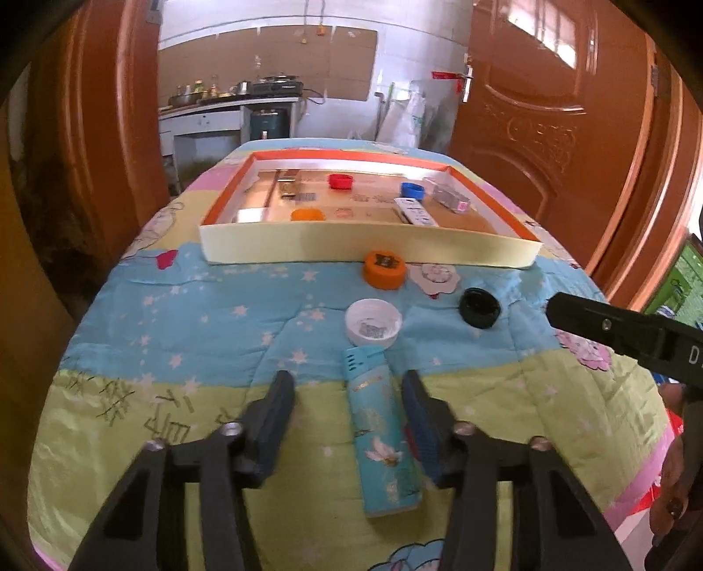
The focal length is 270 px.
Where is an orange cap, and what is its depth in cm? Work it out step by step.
Pixel: (384, 269)
Opposite edges: (363, 270), (407, 270)
Size in the image = 407 - 363 = 44 px
Physical size ≈ 3.1 cm
Distance from the camera = focal length · physical size / size in the image = 270 · 3.1 / 44 = 19.0 cm
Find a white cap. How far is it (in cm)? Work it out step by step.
Pixel: (372, 323)
Opposite edges: (344, 320), (401, 325)
Size in the image = √((401 - 344)² + (325 - 320)²) = 57 px
Physical size ≈ 3.1 cm
Distance from the camera = focal length · physical size / size in the image = 270 · 3.1 / 57 = 14.7 cm
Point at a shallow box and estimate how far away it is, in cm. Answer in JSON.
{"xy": [364, 247], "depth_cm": 19.3}
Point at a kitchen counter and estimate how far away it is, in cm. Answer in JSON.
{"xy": [229, 110], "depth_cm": 121.2}
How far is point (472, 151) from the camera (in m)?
0.846
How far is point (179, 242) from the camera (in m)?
0.199
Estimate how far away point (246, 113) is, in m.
1.283
